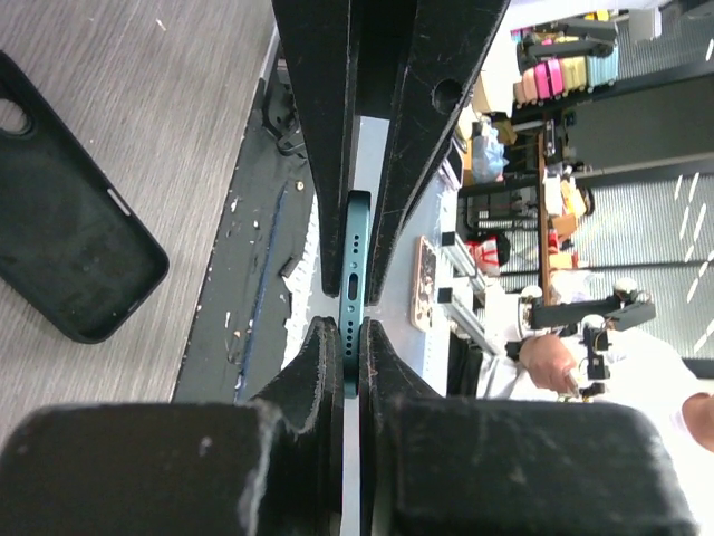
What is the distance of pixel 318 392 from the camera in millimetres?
81

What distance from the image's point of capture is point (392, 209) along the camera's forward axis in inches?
5.56

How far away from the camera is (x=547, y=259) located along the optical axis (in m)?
2.622

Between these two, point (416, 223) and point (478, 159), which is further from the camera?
point (478, 159)

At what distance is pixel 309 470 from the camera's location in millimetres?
52

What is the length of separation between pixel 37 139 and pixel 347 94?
201 millimetres

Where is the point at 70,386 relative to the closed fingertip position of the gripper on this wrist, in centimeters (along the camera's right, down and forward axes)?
(-15.6, 4.6, 9.1)

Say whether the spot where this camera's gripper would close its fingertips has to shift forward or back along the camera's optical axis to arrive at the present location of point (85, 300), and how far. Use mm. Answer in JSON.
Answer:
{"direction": "forward", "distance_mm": 97}

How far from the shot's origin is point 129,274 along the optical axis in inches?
10.72

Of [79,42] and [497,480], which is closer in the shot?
[497,480]

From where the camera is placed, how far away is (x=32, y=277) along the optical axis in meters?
0.224

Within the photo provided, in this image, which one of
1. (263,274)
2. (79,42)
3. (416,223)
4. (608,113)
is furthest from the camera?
(608,113)

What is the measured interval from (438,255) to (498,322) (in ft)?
1.002

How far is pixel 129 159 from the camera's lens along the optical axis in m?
0.281

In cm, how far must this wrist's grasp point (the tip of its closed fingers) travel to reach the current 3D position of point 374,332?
2.8

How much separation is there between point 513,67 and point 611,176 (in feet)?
11.608

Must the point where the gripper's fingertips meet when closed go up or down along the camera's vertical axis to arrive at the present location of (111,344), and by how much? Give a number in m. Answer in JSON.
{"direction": "down", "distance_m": 0.026}

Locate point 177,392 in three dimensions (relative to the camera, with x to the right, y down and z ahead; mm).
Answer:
(-124, 84, 301)

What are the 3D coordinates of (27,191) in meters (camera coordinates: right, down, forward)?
(-0.172, -0.041, 0.225)

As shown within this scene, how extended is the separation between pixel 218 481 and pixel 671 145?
4.896 meters

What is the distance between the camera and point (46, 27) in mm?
242

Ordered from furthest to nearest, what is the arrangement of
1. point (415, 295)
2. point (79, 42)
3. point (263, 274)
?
1. point (415, 295)
2. point (263, 274)
3. point (79, 42)

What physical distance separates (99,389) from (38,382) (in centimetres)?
3.4

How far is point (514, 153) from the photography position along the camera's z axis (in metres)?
4.102

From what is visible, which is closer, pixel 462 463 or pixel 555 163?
pixel 462 463

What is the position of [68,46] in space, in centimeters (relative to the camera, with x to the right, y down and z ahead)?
(-16.8, -13.0, 25.1)

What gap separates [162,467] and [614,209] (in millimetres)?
4739
